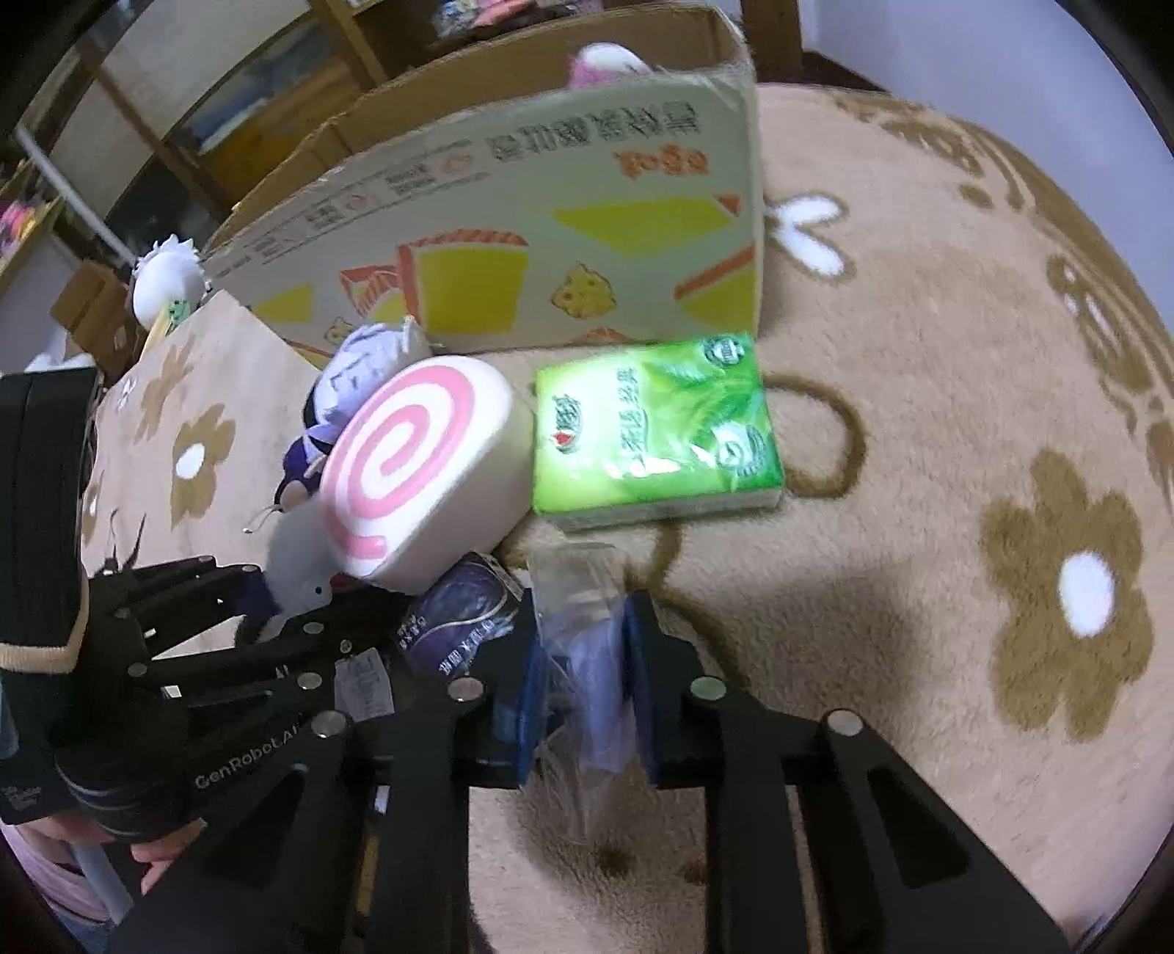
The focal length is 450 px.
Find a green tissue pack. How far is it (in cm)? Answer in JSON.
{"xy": [654, 432], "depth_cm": 12.6}
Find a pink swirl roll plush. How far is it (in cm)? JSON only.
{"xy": [430, 475], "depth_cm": 12.1}
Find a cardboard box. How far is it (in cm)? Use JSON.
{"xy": [548, 213], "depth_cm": 11.8}
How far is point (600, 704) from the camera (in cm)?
9.2
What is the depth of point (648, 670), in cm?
8.4
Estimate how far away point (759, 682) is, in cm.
12.2
